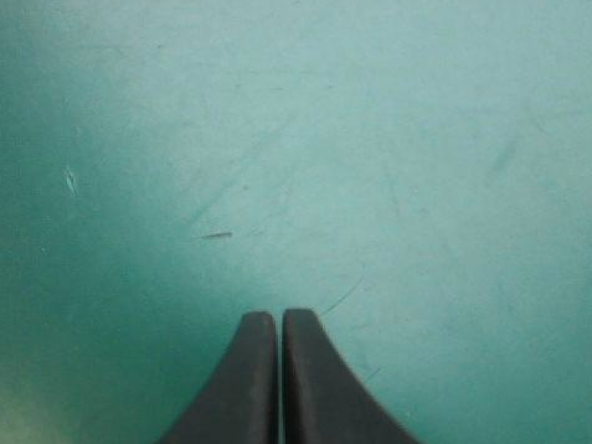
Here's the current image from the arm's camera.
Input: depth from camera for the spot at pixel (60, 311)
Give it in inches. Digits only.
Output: 7.7
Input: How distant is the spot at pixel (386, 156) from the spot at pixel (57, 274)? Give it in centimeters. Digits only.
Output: 11.6
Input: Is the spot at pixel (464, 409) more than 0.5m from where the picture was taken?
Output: no
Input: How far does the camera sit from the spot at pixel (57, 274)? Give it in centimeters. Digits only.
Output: 19.8
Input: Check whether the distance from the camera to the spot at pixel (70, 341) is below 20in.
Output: yes
